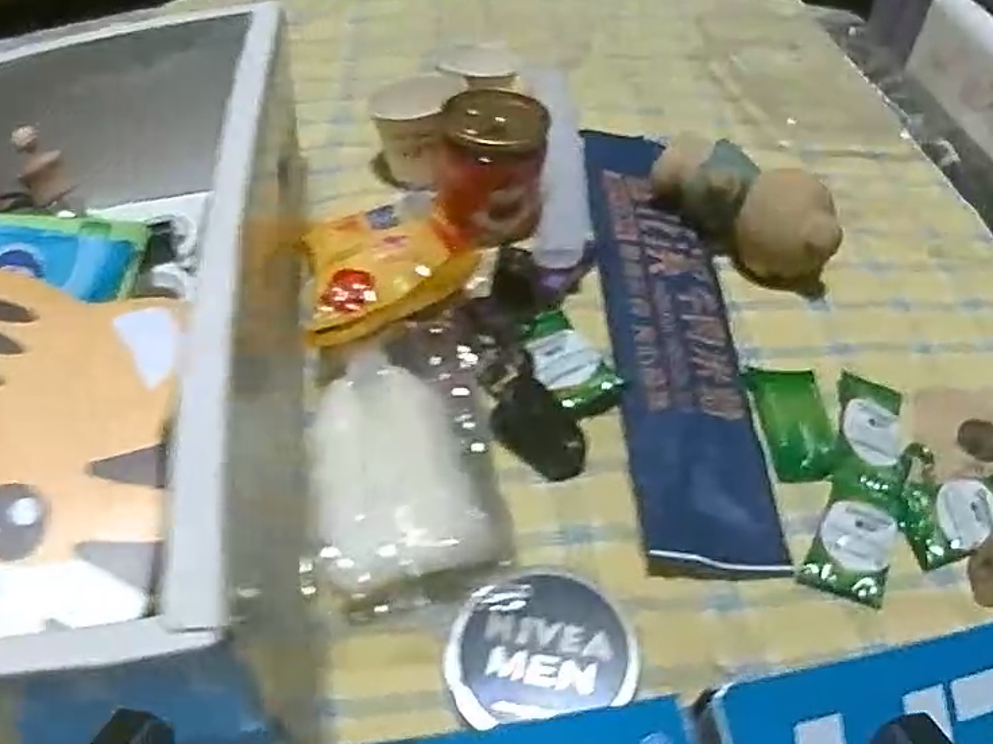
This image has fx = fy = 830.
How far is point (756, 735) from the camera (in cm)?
18.7
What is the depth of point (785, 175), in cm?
35.6
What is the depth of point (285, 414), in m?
0.256
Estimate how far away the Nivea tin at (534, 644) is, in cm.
24.5
